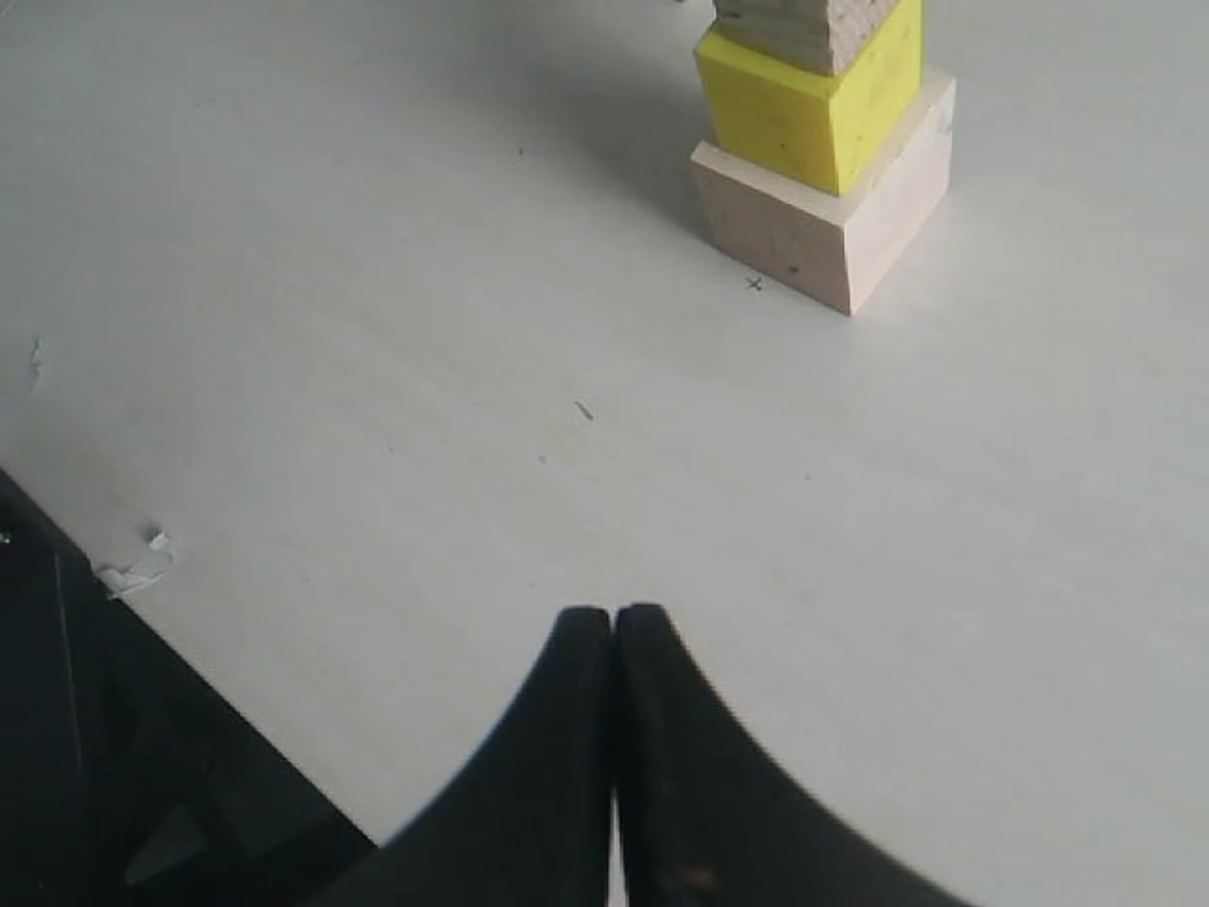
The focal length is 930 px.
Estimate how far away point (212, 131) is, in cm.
62.5
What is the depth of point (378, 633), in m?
0.46
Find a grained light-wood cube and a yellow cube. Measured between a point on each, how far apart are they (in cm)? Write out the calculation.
Grained light-wood cube: pixel (828, 246), depth ≈ 40.1 cm
Yellow cube: pixel (813, 127), depth ≈ 35.1 cm
Offset across the image ≈ 3.9 cm
Depth offset = 40.1 − 35.1 = 5.0 cm
Straight-line distance = √(offset across the image² + depth offset²) = √(3.9² + 5.0²) = 6.3 cm
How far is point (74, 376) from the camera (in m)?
0.58
